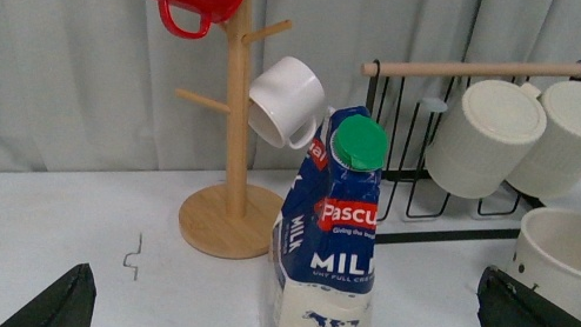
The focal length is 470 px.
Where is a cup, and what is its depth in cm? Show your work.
Location: (286, 95)
Endpoints: (258, 134), (316, 76)
Span in pixels = sqrt((316 - 258)**2 + (134 - 76)**2) = 82 px
Real span ~ 8.6 cm
Depth = focal length * real span / span in pixels = 470 * 8.6 / 82 = 49.3 cm
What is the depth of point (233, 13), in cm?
37.9
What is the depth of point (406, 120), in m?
0.57
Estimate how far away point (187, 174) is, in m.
0.62
